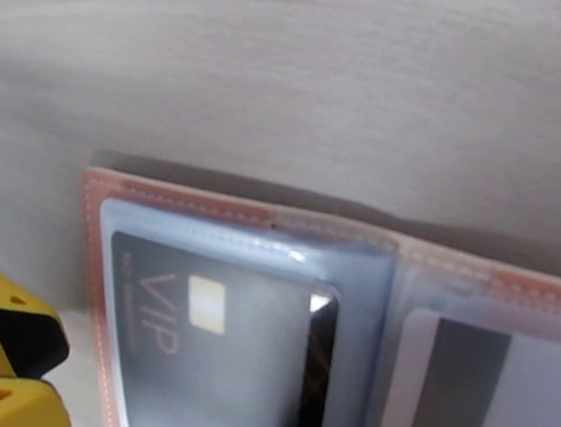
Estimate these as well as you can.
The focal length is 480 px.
For this image, determine the depth of the point at x=49, y=120. It's roughly 12.7 cm from the lens.
Is the point at x=296, y=321 at less than 10 cm from the camera? yes
Camera-to-point at x=8, y=318 range? Close to 11.0 cm.
Quick check: how far is the point at x=327, y=105 from the point at x=289, y=409? 5.6 cm
Estimate the real-world distance between the point at x=49, y=120 and the point at x=414, y=337. That's roughly 11.4 cm.
Depth of the point at x=293, y=413 from the viewer? Its depth is about 8.5 cm.
Now find how far the point at x=8, y=318 is from the point at x=296, y=321. I'd say 8.2 cm.
